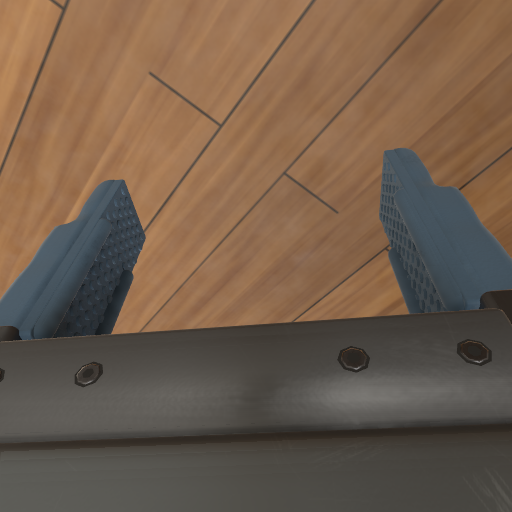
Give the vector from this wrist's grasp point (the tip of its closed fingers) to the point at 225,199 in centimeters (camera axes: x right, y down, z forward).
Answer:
(-5.9, -8.8, 61.8)

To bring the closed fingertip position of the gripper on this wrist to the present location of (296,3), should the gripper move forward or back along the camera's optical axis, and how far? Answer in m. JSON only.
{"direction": "forward", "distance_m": 0.413}

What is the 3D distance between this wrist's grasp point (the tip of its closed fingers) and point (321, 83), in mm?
552

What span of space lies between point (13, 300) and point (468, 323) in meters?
0.101

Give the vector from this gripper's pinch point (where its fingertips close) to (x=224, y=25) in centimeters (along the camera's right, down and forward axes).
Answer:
(-4.6, -31.9, 43.3)

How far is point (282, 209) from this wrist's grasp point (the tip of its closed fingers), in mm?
634

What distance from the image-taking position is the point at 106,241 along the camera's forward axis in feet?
0.422

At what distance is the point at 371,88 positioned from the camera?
63.4cm

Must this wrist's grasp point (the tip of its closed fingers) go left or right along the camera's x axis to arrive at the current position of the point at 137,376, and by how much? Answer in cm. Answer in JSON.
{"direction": "left", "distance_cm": 1.9}

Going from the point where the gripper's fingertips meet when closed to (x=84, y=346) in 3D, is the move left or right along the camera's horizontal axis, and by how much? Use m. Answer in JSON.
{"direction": "left", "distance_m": 0.030}

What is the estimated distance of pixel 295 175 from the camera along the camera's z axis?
0.733 m

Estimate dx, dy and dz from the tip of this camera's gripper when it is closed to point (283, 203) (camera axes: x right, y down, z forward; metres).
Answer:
(0.054, -0.080, 0.620)

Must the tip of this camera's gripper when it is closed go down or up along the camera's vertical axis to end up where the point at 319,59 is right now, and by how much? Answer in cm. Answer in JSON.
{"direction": "up", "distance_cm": 28.1}

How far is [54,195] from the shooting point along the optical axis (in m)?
0.775

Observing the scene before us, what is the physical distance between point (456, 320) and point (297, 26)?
62.6 centimetres

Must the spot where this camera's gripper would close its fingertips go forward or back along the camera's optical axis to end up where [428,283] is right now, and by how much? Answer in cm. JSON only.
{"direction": "back", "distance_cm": 5.0}

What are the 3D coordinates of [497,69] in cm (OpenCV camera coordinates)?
(37.4, -28.9, 61.1)

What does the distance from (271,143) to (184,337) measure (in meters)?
0.663

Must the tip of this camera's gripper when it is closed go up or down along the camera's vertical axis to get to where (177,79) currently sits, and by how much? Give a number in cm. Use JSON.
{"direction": "up", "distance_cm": 26.1}

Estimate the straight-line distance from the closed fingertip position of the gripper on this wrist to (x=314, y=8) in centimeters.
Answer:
54.0
